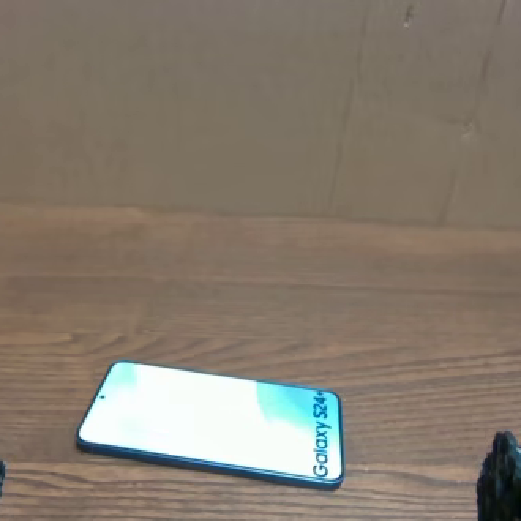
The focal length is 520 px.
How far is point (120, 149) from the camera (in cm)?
58.4
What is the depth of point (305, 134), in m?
0.587
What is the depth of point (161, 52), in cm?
53.7
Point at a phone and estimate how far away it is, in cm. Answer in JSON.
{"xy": [172, 417], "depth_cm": 31.8}
